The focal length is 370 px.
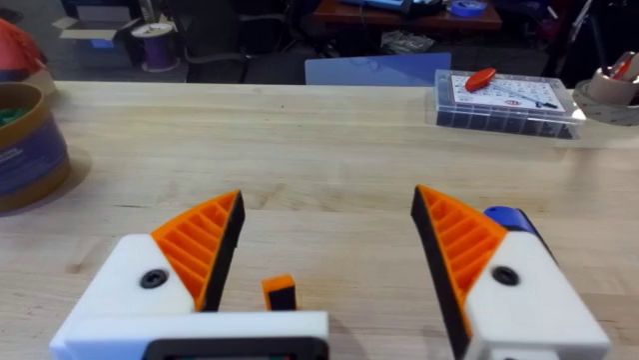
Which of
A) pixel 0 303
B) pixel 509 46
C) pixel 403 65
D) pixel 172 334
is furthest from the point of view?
pixel 509 46

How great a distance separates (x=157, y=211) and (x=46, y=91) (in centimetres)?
38.8

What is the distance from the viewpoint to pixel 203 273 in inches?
5.20

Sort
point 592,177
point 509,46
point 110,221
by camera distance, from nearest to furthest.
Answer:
point 110,221 → point 592,177 → point 509,46

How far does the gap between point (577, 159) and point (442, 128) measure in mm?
171

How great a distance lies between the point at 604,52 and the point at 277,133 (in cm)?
198.2

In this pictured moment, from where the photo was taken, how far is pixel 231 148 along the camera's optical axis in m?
0.49

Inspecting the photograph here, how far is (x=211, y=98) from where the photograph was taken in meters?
0.61

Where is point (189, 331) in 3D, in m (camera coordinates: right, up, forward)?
(-0.035, -0.041, 0.095)

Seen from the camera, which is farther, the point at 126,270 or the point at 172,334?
the point at 126,270

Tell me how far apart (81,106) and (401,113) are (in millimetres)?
513

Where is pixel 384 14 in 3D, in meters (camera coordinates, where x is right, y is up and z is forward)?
(0.217, 0.572, 1.301)

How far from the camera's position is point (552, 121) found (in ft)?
1.59

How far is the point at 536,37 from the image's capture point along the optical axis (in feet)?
9.09

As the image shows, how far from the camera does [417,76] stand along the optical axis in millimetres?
1455

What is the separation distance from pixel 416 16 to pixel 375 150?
96.5 cm

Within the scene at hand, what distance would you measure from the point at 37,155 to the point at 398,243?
15.51 inches

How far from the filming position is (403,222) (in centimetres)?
38.4

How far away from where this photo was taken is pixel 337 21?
1.36 meters

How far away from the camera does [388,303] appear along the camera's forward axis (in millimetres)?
312

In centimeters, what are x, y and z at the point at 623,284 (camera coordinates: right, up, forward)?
(26.6, -9.7, 32.4)

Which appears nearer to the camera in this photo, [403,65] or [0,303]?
[0,303]

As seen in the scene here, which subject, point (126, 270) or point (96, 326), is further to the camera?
point (126, 270)
